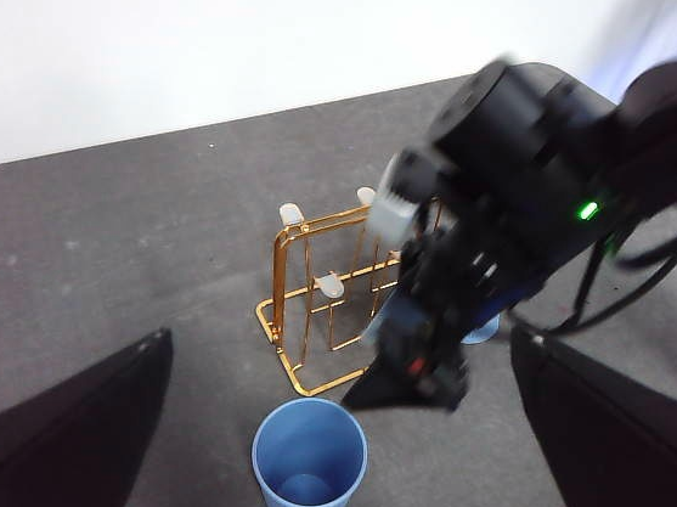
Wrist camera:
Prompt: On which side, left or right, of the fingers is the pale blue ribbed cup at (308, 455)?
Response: Left.

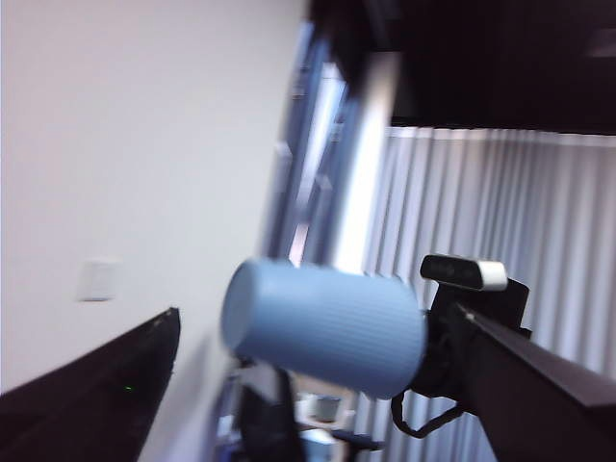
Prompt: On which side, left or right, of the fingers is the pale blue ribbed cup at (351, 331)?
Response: Right.

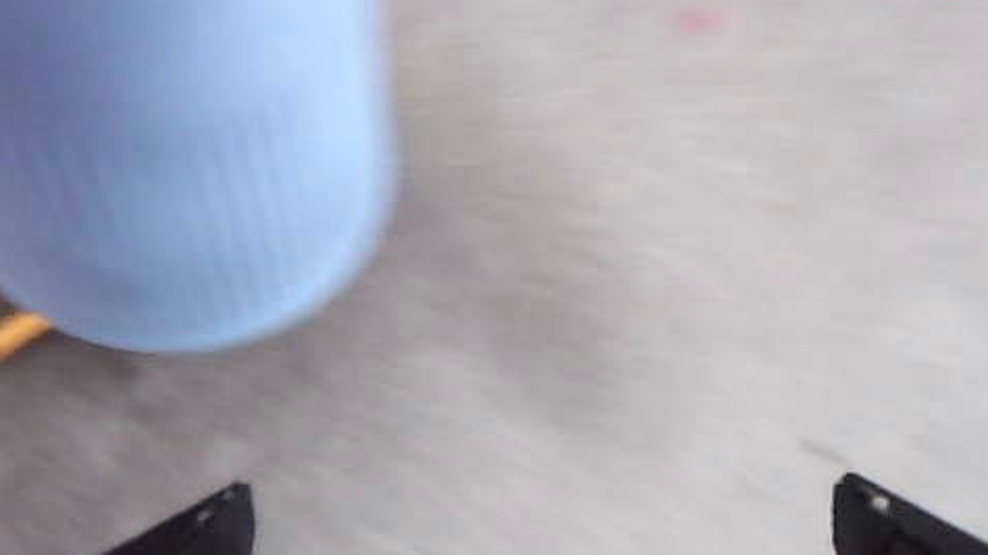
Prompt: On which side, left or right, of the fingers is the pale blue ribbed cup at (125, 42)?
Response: Left.

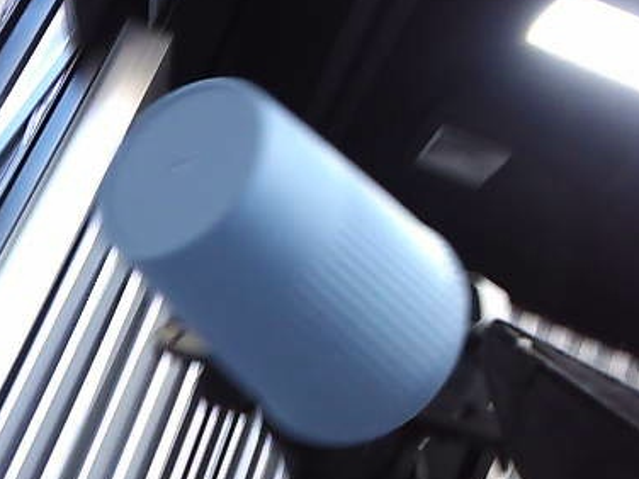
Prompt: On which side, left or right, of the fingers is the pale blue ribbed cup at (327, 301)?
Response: Right.

